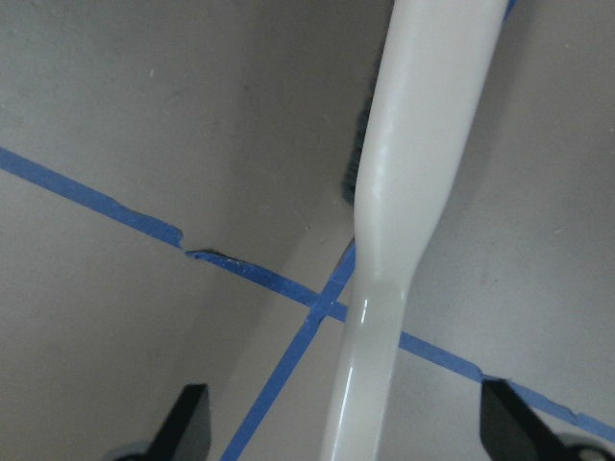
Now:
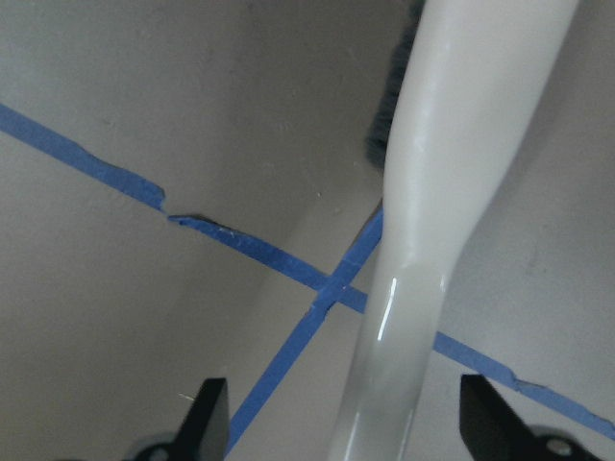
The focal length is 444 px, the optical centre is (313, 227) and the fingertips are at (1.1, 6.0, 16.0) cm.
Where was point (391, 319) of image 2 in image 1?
[364, 328]
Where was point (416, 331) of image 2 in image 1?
[384, 338]
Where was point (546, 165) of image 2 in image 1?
[486, 195]
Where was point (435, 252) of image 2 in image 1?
[398, 271]
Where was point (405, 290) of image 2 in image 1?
[374, 303]
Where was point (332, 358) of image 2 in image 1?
[325, 363]
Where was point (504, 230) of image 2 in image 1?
[458, 248]
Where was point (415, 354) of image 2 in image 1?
[384, 358]
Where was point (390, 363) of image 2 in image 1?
[365, 367]
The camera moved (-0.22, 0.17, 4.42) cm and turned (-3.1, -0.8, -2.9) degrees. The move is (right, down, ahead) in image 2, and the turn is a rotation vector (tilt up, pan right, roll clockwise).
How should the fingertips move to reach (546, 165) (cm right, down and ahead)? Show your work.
In image 1: (486, 195)
Lens distortion: small
With the camera's turn undone = (486, 195) rotated by (3.1, 0.8, 2.9) degrees = (496, 180)
Shift in x = 496 - 546 = -50 px
Pixels from centre = 496 - 313 = 183 px
Depth = (focal length * move right - pixels from centre * move ahead) / shift = (444 * (-0.22) - 183 * 4.42) / (-50) = (-97.68 - 808.86) / (-50) = -906.54 / (-50) = 18.1 cm
Right of the camera = (x - centre x) * depth / focal length = (546 - 313) * 18.1 / 444 = 9.5 cm
Down from the camera = (y - centre y) * depth / focal length = (165 - 227) * 18.1 / 444 = -2.5 cm
From the fingertips = (right, down, depth) - fingertips = (9.5, -2.5, 18.1) - (1.1, 6.0, 16.0) = (8.4, -8.5, 2.1) cm
Between the fingers? no
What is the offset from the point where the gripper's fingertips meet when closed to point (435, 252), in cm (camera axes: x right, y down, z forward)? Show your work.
In image 1: (398, 271)
Lens distortion: small
With the camera's turn undone = (398, 271) rotated by (3.1, 0.8, 2.9) degrees = (402, 251)
Shift in x = 402 - 435 = -33 px
Pixels from centre = 402 - 313 = 89 px
Depth = (focal length * move right - pixels from centre * move ahead) / shift = (444 * (-0.22) - 89 * 4.42) / (-33) = (-97.68 - 393.38) / (-33) = -491.06 / (-33) = 14.9 cm
Right of the camera = (x - centre x) * depth / focal length = (435 - 313) * 14.9 / 444 = 4.1 cm
Down from the camera = (y - centre y) * depth / focal length = (252 - 227) * 14.9 / 444 = 0.8 cm
From the fingertips = (right, down, depth) - fingertips = (4.1, 0.8, 14.9) - (1.1, 6.0, 16.0) = (3.0, -5.2, -1.1) cm
Between the fingers? no
